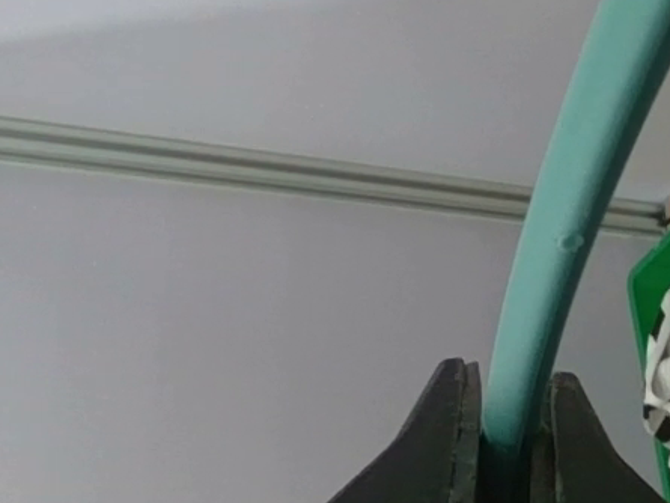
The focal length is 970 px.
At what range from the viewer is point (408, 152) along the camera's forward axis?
990 mm

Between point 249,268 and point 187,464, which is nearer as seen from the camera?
point 187,464

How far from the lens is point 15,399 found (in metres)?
0.90

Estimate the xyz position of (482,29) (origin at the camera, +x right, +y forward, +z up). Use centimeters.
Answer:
(12.1, 78.3, 18.1)

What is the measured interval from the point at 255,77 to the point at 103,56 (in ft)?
0.41

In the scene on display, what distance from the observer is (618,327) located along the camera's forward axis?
105.7cm

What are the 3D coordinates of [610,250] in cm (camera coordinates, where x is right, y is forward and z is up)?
(32.0, 109.1, 0.1)

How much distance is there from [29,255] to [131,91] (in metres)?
0.18

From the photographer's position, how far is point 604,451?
0.322 feet

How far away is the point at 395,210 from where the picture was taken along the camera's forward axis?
3.455 feet

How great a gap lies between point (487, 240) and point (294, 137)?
0.24 meters

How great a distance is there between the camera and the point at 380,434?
0.96m

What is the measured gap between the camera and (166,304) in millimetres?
961

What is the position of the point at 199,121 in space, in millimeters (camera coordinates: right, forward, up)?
(-121, 953, 122)

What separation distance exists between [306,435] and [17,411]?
0.822 feet

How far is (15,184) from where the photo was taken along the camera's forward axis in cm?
97.3

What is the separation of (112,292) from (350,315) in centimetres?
22.5

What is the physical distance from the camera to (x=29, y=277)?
944 mm

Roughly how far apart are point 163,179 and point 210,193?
0.05m
